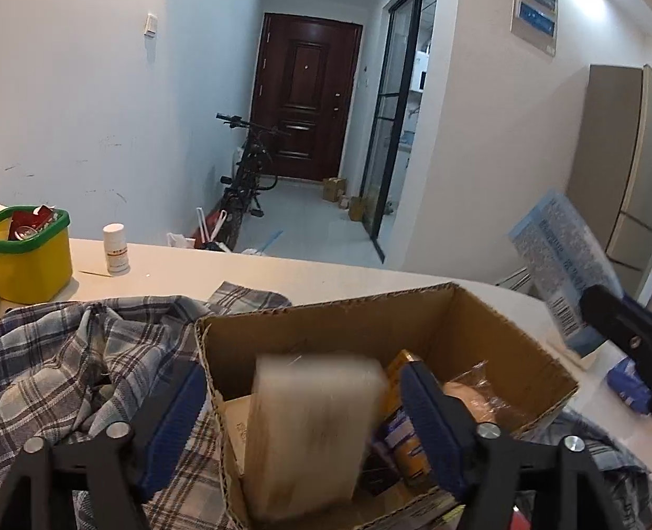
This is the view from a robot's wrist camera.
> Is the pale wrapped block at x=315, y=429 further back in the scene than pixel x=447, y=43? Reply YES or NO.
NO.
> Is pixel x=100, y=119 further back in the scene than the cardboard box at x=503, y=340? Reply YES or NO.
YES.
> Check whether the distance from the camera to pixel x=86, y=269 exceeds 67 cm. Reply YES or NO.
NO.
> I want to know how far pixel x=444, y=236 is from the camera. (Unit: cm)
160 cm.
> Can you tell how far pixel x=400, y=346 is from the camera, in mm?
248 mm.
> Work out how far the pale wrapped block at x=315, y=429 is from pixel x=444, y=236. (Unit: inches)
64 in.
